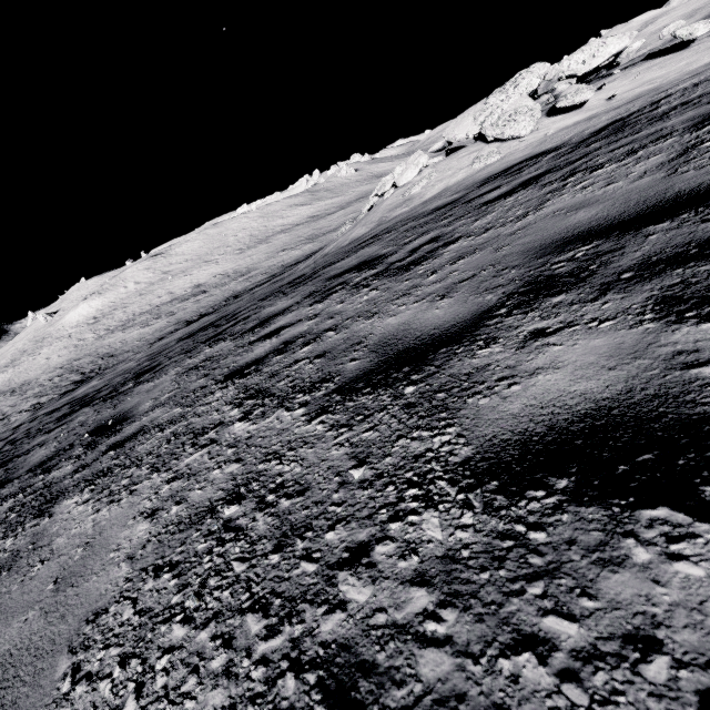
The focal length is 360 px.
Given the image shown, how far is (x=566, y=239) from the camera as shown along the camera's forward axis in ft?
7.93

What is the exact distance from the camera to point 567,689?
0.58 m

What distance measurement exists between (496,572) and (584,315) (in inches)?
46.5

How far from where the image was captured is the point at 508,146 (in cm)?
912

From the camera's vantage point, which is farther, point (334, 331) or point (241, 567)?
point (334, 331)

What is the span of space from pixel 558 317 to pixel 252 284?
3304cm

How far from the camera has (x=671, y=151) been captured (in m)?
2.96

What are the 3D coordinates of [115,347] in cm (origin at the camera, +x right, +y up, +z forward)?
(-2378, 72, 3531)

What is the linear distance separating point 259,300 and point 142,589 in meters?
8.72

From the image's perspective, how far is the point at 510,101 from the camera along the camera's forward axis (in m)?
9.80

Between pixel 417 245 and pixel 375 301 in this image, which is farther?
pixel 417 245

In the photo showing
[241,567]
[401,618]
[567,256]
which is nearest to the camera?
[401,618]

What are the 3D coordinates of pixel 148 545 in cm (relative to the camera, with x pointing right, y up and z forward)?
(-94, -87, 162)

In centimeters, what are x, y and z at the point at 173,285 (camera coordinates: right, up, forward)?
(-2853, 1091, 5584)

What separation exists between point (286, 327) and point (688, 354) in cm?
391

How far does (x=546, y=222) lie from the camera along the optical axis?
2.98 meters

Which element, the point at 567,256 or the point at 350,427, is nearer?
the point at 350,427

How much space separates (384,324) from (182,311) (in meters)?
40.6

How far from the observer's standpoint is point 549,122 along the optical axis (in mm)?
9133

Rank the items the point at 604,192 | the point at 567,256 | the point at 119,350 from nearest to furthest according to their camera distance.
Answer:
the point at 567,256 < the point at 604,192 < the point at 119,350

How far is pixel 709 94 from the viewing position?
169 inches

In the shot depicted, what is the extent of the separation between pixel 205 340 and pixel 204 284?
45.2 metres

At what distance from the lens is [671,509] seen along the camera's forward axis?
73 centimetres
